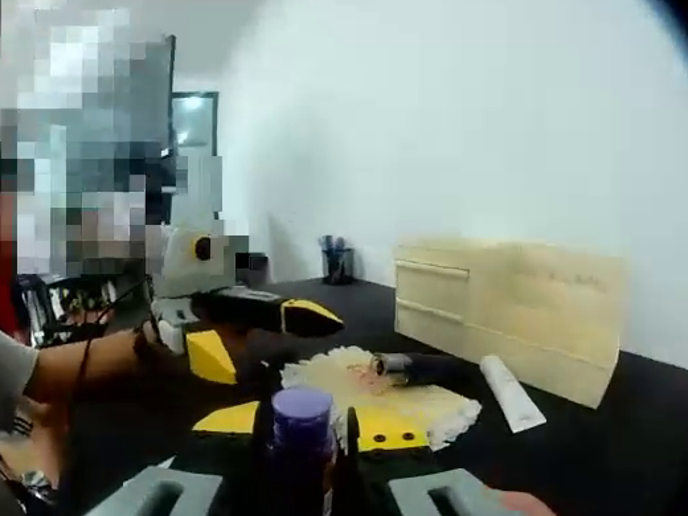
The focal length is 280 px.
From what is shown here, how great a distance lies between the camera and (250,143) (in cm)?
154.7

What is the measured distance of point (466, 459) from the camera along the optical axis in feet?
0.55

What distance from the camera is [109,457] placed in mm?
128

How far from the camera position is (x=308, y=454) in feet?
0.30

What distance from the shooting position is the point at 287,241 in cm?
124.0

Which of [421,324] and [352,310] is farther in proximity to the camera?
[352,310]

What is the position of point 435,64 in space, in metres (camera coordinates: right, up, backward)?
(0.232, 0.461, -0.523)

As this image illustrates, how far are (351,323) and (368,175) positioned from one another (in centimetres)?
45.8

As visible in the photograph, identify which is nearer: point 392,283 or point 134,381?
point 134,381

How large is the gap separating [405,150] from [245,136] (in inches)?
52.52

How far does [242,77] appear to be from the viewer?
158.9 centimetres

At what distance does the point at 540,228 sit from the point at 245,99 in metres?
1.83

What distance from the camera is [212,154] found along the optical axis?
7.541 feet

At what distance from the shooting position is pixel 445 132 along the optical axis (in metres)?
0.55

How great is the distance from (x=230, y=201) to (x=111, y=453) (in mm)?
2089

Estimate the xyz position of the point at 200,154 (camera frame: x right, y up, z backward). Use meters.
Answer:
(-1.310, 1.004, -2.247)

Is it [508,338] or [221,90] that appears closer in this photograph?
[508,338]

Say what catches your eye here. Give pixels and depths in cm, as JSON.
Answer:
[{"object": "mat", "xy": [347, 373], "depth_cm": 28.3}, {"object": "dark bottle", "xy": [421, 368], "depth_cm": 25.4}, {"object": "white tube", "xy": [510, 393], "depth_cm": 22.9}]
